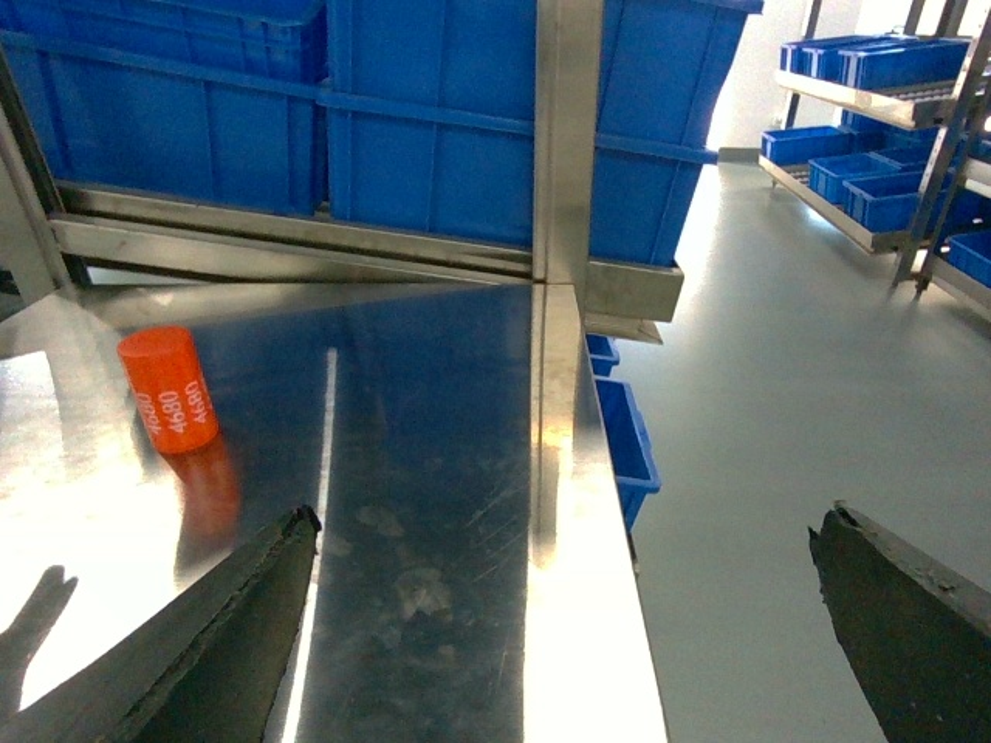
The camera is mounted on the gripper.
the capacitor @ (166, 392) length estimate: 93 millimeters
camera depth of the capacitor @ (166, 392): 430 millimeters
